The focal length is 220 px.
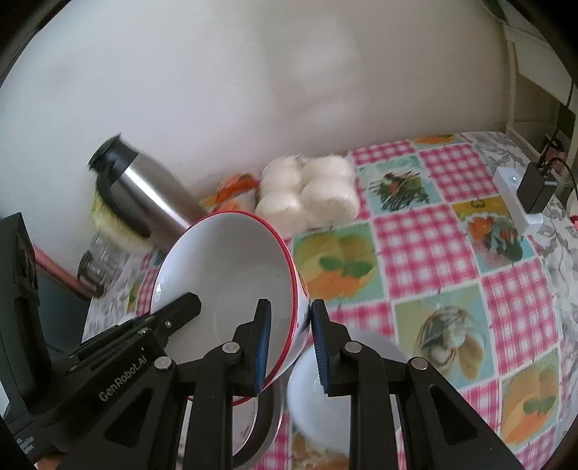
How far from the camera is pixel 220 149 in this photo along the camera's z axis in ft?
1.443

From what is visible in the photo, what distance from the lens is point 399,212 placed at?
0.288m

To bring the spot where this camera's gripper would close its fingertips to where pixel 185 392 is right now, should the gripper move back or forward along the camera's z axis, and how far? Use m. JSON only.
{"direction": "back", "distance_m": 0.066}

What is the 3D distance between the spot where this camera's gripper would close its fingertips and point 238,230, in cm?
5.9

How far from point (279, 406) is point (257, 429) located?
0.121 feet

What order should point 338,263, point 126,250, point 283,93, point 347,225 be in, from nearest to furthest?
point 338,263 < point 347,225 < point 283,93 < point 126,250

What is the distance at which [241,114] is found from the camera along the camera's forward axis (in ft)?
1.234

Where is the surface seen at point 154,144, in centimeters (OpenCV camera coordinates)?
(-31.3, -24.5, 40.9)

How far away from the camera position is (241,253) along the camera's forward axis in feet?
0.508

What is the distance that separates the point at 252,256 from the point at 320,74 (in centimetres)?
36.3

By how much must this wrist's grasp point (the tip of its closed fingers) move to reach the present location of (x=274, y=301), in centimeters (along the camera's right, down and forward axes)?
(-1.0, 0.0, 1.8)

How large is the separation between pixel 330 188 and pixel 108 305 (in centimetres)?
65.3

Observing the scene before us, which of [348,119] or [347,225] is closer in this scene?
[347,225]

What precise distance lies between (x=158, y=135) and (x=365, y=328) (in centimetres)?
54.1

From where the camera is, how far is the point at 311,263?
0.299 metres

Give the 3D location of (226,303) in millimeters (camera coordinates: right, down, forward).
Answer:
(-48, 43, 164)

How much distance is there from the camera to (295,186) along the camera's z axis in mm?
307

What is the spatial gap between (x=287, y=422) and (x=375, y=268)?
0.709 ft

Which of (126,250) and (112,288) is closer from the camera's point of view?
(126,250)

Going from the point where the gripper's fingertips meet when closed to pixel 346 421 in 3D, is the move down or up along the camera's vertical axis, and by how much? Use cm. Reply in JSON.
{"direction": "down", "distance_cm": 13.1}

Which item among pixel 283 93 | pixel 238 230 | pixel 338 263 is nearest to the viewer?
pixel 238 230

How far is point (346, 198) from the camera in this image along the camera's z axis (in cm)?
26.5

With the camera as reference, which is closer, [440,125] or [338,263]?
[338,263]

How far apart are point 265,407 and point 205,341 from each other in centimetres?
9.5

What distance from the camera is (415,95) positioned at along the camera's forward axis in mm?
308

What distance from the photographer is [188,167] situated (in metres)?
0.471

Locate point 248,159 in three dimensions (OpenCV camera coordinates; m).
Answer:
(-0.089, -0.199, 0.463)
